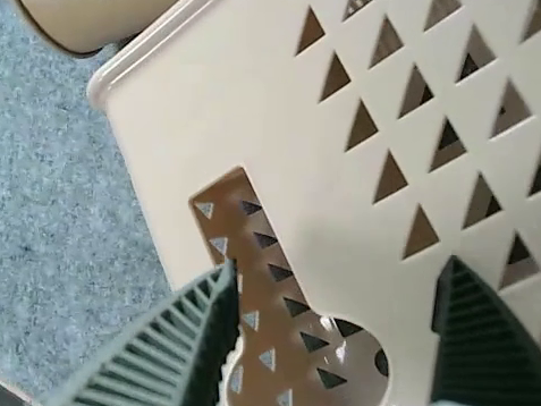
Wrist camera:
<question>Let me know the depth of the point at (203, 149).</question>
<answer>~16.7 centimeters</answer>
<question>Which is closer to where the photo was taken from, the point at (462, 33) or the point at (277, 10)?</question>
<answer>The point at (462, 33)</answer>
<question>Which is at a greater distance from the camera, the point at (206, 33) or the point at (517, 222)?</question>
<answer>The point at (206, 33)</answer>
<question>Distance, the point at (439, 177) to the point at (206, 33)?</question>
<answer>~8.5 centimeters</answer>
<question>What distance is the point at (277, 51) from the camera at?</question>
<answer>~15.5 centimeters</answer>
<question>Say the depth of the point at (439, 177).</question>
<answer>~13.7 centimeters</answer>
